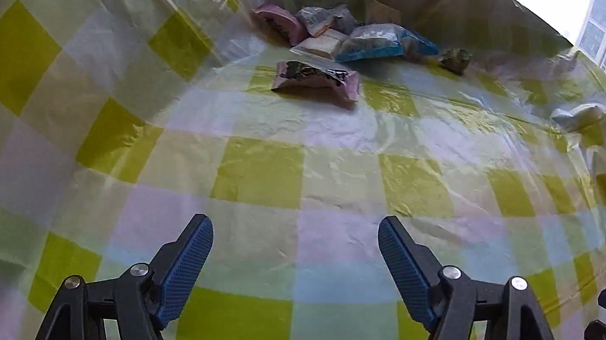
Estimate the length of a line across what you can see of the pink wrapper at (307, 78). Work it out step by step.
Actual size ≈ 7.9 cm
Edges: (276, 74), (358, 86)
Size in pixels = √((358 − 276)² + (86 − 74)²) = 83 px
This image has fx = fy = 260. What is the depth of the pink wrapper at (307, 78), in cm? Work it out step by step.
Distance = focal length × actual size ÷ size in pixels = 260 × 7.9 ÷ 83 = 24.7 cm
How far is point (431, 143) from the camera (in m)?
0.208
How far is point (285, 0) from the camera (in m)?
0.325
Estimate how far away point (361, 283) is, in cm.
12.5
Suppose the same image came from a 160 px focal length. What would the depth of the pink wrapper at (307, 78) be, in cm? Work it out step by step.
Distance = focal length × actual size ÷ size in pixels = 160 × 7.9 ÷ 83 = 15.2 cm
